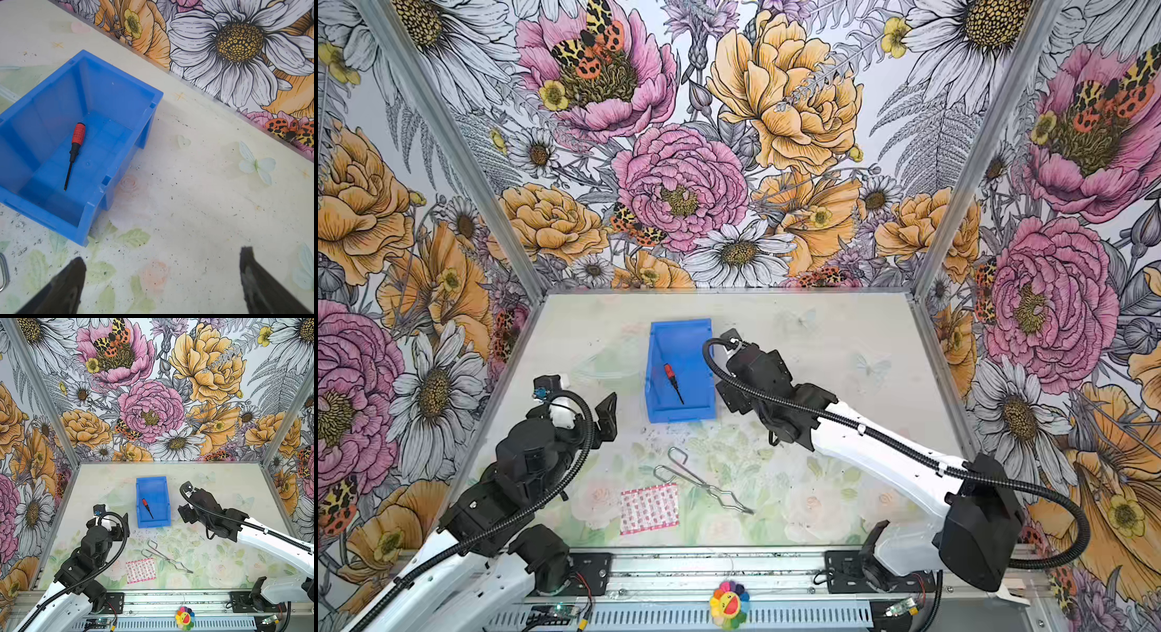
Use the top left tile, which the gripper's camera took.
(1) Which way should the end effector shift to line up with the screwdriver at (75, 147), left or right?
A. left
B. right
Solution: A.
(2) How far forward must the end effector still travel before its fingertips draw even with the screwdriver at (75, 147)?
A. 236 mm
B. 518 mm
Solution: A.
